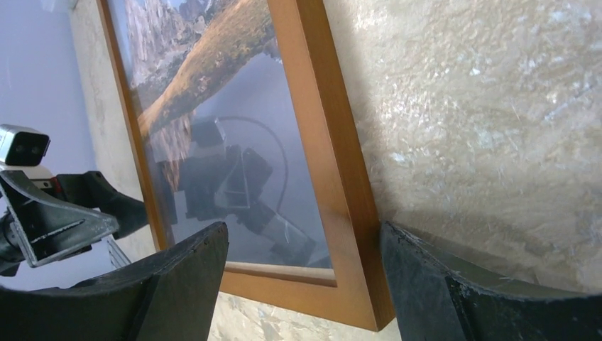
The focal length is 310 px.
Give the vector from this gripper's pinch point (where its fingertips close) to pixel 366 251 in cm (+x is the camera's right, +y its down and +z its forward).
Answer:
(3.0, 1.0, -0.2)

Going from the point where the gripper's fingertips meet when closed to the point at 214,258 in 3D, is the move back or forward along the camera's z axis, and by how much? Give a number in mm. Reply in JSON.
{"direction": "back", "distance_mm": 24}

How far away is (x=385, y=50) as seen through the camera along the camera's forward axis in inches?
5.32

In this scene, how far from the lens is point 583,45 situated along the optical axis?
8.9cm

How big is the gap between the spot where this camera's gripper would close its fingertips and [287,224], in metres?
0.049

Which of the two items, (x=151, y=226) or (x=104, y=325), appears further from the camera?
(x=151, y=226)

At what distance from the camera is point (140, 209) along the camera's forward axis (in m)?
0.403

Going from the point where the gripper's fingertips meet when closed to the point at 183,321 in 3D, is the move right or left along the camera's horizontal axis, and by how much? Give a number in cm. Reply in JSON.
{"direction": "left", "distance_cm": 3.6}

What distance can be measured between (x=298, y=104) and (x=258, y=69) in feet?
0.178

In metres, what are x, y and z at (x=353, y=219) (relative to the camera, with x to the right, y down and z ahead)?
(0.022, 0.021, 0.144)

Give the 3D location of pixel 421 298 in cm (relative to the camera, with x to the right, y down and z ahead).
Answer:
(3.5, 3.8, 9.5)

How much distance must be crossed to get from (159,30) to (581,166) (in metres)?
0.329

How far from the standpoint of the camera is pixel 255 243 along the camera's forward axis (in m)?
0.228

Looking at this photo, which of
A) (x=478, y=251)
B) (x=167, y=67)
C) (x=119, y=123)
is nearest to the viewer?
(x=478, y=251)

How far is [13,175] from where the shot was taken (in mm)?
305

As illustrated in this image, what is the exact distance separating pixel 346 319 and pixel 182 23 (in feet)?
0.845

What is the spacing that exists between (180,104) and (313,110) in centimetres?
18.6

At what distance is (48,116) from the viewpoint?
0.654 m

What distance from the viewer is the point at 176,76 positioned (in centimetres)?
28.1

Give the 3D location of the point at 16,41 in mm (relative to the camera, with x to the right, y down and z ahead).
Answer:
(-576, -265, 606)

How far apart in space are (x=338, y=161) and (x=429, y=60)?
0.057m

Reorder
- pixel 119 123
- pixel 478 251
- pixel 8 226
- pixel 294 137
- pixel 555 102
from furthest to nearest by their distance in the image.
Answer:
pixel 119 123
pixel 8 226
pixel 294 137
pixel 478 251
pixel 555 102

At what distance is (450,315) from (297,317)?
16.6 centimetres

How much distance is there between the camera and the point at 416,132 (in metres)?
0.132

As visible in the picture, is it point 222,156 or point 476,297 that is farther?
point 222,156

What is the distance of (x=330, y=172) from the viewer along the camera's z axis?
5.82 inches

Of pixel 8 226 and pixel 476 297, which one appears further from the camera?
pixel 8 226
